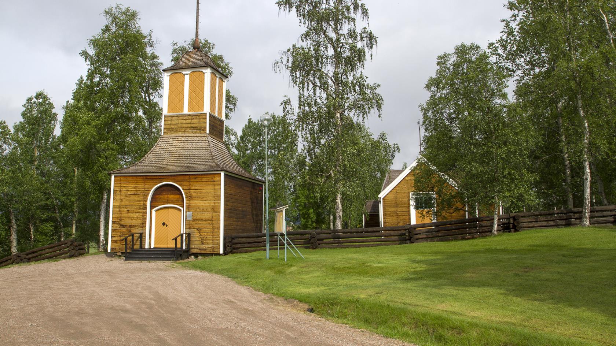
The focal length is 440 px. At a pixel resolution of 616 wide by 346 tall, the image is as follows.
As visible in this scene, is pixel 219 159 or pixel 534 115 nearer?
pixel 219 159

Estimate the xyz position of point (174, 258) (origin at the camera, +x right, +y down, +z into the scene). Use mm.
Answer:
(-6136, 3933, 20344)

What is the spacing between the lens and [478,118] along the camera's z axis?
71.3 feet

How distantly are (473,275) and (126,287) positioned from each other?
903cm

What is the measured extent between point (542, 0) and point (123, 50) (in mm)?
27066

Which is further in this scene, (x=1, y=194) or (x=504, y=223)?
(x=1, y=194)

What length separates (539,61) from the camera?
2819cm

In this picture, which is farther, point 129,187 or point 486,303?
point 129,187

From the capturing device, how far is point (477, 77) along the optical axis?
74.3 ft

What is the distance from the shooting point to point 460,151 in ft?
75.7

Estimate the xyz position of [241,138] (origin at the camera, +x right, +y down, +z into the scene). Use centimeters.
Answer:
(-694, -361, 4581)

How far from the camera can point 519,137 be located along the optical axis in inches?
831

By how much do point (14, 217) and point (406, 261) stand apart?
1512 inches

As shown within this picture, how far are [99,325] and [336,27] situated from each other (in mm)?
21459

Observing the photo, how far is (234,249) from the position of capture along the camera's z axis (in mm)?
21078

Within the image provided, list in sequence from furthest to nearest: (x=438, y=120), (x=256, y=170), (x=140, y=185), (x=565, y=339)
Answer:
(x=256, y=170) > (x=438, y=120) > (x=140, y=185) > (x=565, y=339)

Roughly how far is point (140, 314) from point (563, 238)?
52.6 feet

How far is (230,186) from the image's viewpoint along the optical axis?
21.9 meters

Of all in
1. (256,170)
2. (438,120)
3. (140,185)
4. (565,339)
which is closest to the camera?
(565,339)

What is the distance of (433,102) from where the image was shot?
26906mm

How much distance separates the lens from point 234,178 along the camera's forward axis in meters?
22.4

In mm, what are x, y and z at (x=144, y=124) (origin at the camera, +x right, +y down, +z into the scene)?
(-11182, -3338, 30250)

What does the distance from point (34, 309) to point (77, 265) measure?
1219cm
